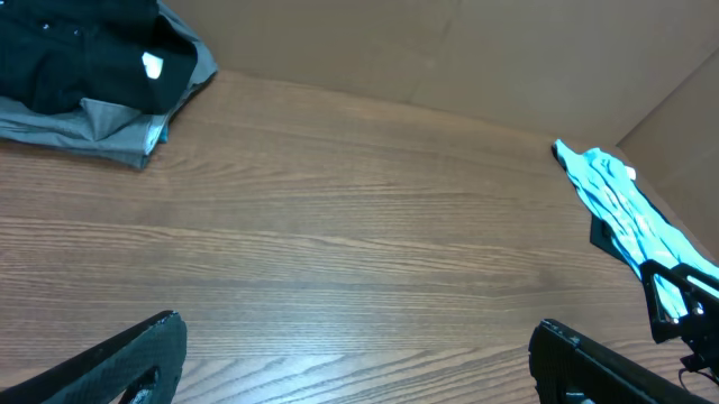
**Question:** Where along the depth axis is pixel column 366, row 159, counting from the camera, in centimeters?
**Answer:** 65.4 cm

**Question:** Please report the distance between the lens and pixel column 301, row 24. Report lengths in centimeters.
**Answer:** 64.4 cm

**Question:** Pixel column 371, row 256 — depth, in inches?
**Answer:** 20.5 in

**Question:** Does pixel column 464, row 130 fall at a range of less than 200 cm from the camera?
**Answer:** yes

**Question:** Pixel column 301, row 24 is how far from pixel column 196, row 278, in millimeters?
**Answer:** 471 mm

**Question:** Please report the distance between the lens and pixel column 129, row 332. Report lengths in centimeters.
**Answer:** 7.7 cm

